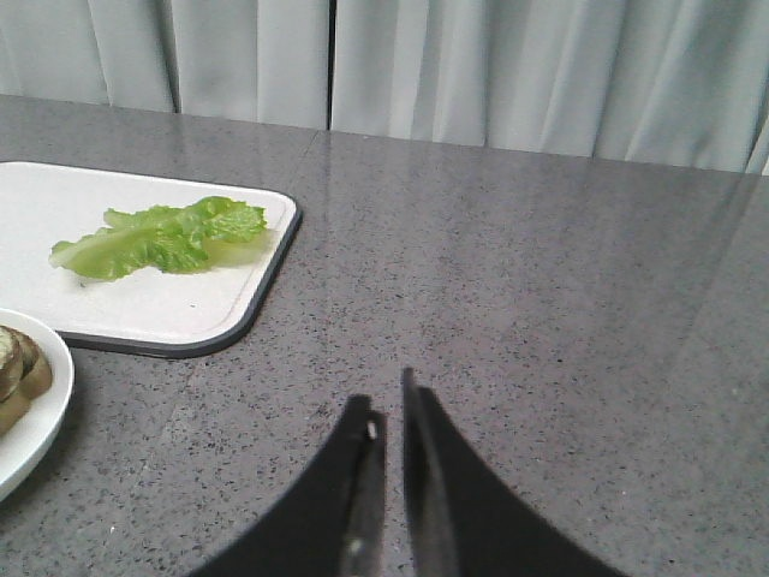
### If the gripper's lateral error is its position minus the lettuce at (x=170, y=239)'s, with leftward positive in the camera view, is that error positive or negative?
Negative

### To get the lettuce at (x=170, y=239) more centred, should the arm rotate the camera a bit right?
No

